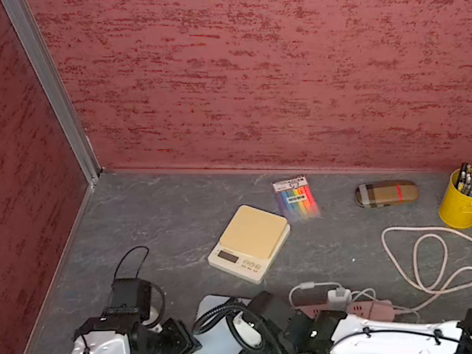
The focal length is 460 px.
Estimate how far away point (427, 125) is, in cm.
114.9
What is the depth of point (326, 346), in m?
0.616
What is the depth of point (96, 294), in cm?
99.8
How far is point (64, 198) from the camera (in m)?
1.129
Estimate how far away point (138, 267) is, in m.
1.046
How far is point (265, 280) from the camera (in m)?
1.022
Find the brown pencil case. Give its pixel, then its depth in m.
(378, 193), 1.161 m
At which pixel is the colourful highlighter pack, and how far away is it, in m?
(296, 201), 1.156 m
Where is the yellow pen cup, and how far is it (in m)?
(466, 191), 1.023 m
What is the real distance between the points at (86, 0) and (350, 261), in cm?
77.3
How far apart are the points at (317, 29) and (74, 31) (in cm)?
51.0
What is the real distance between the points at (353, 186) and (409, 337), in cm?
68.5
